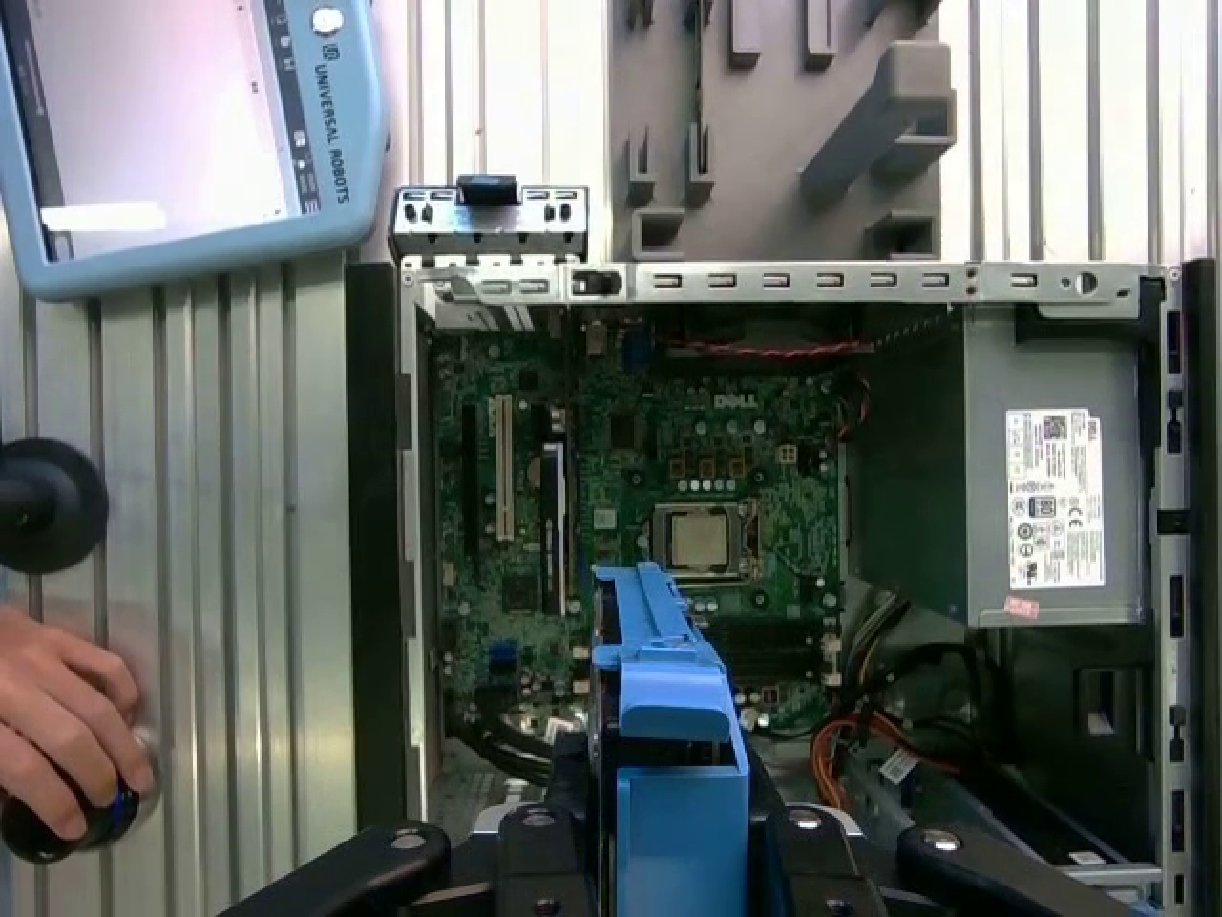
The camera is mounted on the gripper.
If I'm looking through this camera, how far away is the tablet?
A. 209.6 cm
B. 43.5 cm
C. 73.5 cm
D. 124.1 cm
B
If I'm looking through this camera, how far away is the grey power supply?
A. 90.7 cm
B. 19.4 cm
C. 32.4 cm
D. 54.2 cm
C
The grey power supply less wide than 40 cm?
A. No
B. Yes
B
